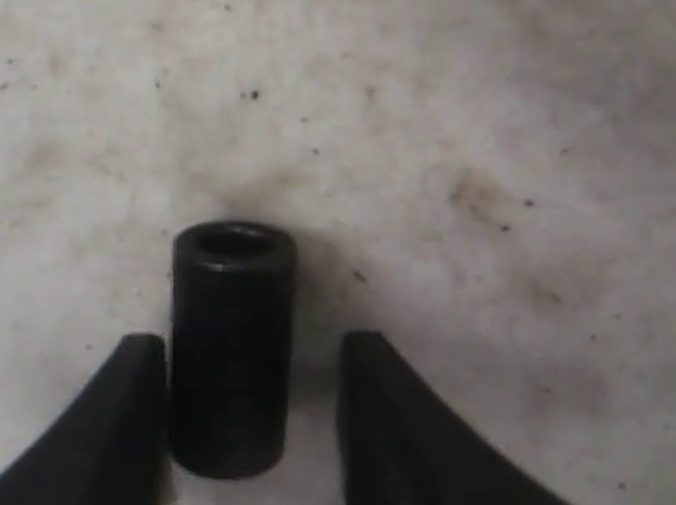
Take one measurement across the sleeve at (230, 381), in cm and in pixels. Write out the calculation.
Actual span ≈ 3.7 cm
Edges: (227, 479), (236, 221)
Span in pixels = √((236 − 227)² + (479 − 221)²) = 258 px
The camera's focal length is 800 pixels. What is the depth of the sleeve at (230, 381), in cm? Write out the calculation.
Depth = focal length × actual span / span in pixels = 800 × 3.7 / 258 = 11.5 cm
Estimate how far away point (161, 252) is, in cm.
12.6
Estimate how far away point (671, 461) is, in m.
0.123
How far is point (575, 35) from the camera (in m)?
0.108
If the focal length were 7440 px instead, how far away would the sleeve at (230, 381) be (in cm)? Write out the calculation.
Depth = focal length × actual span / span in pixels = 7440 × 3.7 / 258 = 106.7 cm
